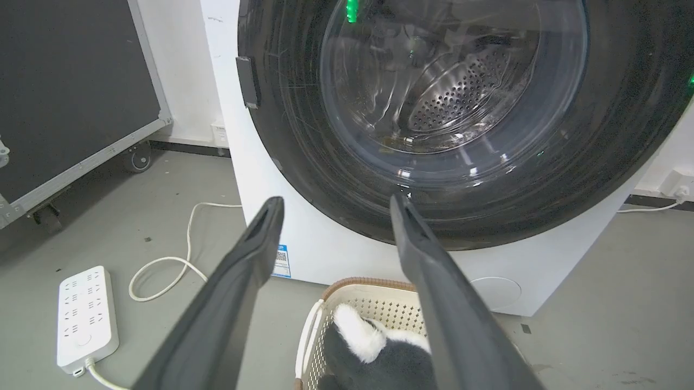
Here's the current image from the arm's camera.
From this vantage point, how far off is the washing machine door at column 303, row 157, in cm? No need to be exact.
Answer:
38 cm.
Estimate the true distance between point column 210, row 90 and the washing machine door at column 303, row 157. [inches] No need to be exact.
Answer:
31 in.
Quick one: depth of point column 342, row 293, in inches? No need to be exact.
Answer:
18 in.
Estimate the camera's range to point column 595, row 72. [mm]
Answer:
273 mm.
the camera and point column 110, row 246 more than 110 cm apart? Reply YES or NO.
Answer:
NO.
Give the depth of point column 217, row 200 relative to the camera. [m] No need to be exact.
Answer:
0.88 m.
